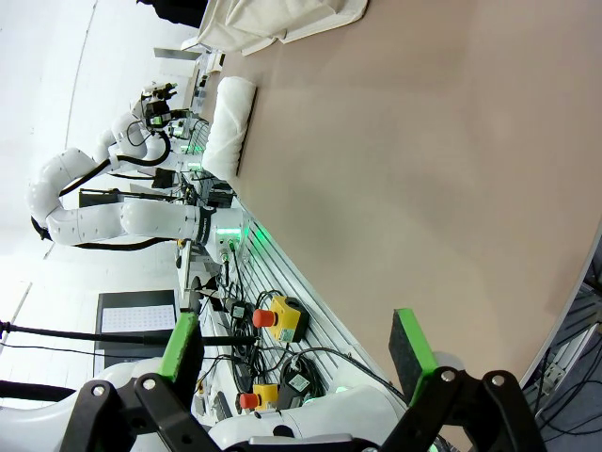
<question>Estimate how far from the lens point <21, 99> is.
[A] 2151 mm
[B] 3956 mm
[C] 7277 mm</question>
<answer>B</answer>
<question>distance camera point <557, 164>
[A] 613 mm
[B] 1219 mm
[C] 155 mm
[D] 309 mm</question>
<answer>C</answer>
<question>I want to know how far point <303, 89> is from the camera.
[A] 470 mm
[B] 2062 mm
[C] 225 mm
[D] 985 mm</question>
<answer>A</answer>
<question>closer one? point <326, 139> / point <373, 350>
[A] point <326, 139>
[B] point <373, 350></question>
<answer>B</answer>
